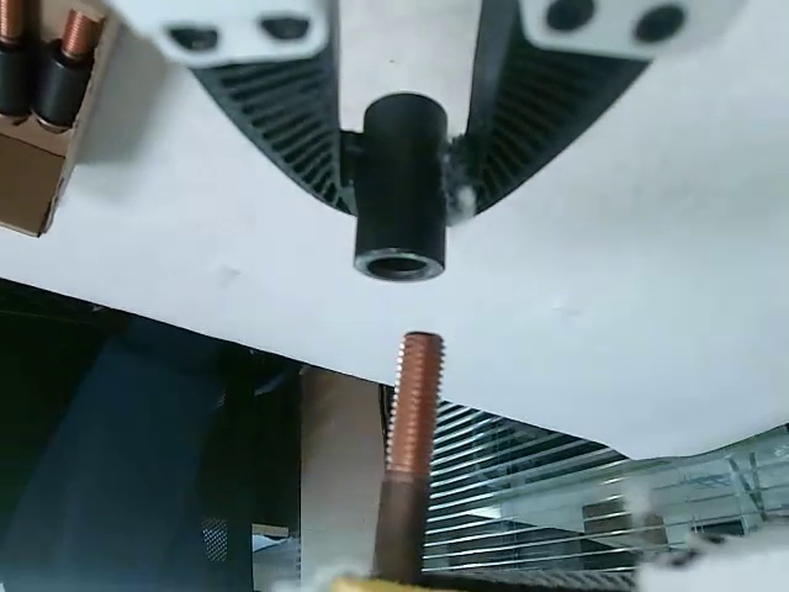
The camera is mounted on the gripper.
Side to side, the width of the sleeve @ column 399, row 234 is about 20 millimeters.
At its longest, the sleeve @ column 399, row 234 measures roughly 42 millimeters.
